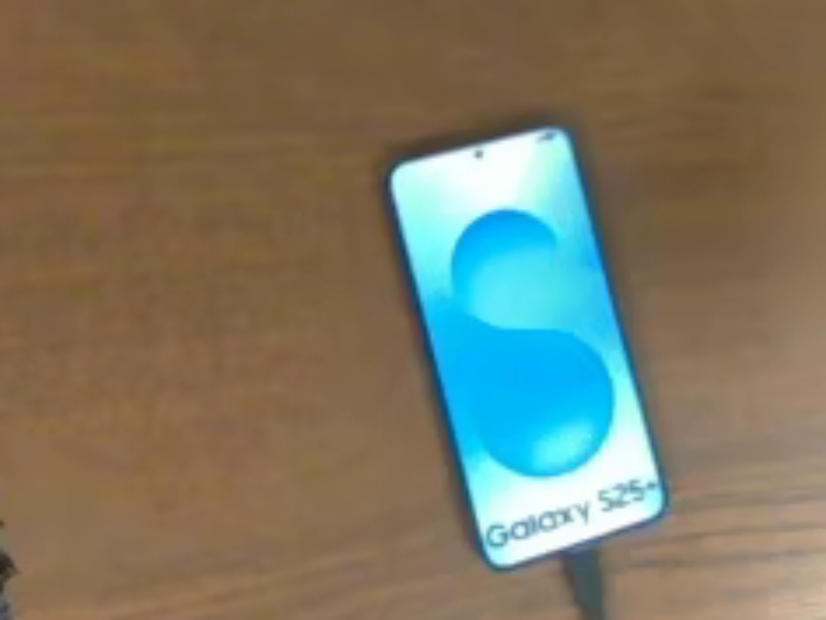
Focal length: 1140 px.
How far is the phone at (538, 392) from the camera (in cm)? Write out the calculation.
True span ~ 15.7 cm
Edges: (473, 146), (579, 545)
Span in the image = sqrt((579 - 473)**2 + (545 - 146)**2) = 413 px
Distance from the camera = focal length * true span / span in the image = 1140 * 15.7 / 413 = 43.3 cm
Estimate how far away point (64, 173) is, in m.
0.412
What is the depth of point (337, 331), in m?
0.428
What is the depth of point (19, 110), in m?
0.411
